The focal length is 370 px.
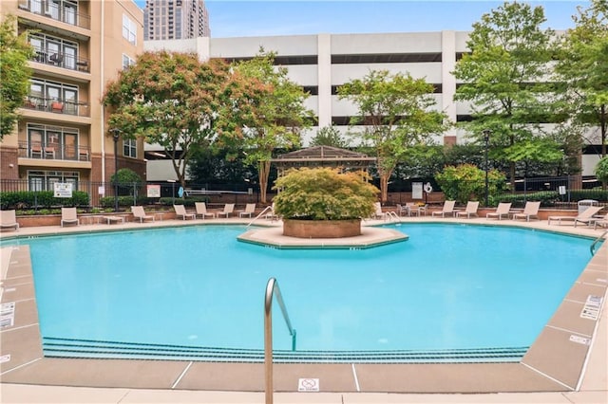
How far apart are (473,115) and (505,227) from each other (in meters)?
10.7

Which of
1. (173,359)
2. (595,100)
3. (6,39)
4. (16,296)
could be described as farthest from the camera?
(595,100)

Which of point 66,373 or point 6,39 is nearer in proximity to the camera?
point 66,373

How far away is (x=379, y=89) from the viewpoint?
23547mm

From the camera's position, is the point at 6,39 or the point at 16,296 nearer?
the point at 16,296

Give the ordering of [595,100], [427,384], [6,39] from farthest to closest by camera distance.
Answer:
[595,100] → [6,39] → [427,384]

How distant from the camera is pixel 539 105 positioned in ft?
72.2

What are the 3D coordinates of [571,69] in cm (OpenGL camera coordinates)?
(1540, 763, -2148)

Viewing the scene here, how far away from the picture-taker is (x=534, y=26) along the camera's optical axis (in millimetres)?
22266

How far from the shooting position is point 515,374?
3275mm

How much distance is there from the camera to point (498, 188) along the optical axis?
75.0 ft

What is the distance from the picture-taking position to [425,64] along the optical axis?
30.8 m

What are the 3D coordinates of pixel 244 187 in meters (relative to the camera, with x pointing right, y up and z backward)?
(-4.58, 1.14, -28.78)

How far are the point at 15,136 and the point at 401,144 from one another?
2239 cm

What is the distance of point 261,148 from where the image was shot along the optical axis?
23.1 meters

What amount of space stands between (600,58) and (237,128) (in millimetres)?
19832

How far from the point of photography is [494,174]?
22.2m

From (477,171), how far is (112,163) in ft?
75.1

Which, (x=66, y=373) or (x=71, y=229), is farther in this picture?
(x=71, y=229)

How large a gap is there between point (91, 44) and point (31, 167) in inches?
337

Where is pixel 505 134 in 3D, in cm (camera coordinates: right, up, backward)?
(1215, 409, -2245)

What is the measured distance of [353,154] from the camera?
20.4 metres

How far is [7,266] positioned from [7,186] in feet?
50.2
